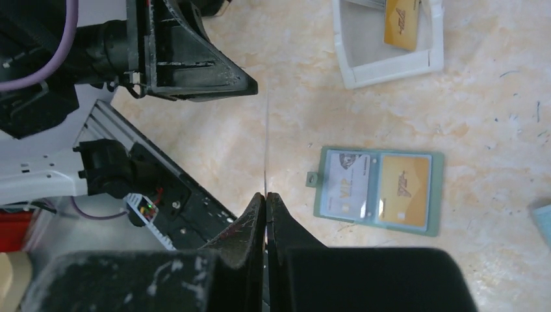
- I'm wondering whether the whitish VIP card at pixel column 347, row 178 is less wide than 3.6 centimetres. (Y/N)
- N
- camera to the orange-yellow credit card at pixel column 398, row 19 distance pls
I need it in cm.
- Somewhere near 37 centimetres.
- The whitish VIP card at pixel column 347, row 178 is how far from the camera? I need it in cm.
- I'd estimate 39 centimetres.
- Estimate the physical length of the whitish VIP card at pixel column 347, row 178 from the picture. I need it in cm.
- Roughly 9 centimetres.
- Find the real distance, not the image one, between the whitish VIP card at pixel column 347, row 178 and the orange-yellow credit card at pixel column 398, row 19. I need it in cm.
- My estimate is 22 centimetres.
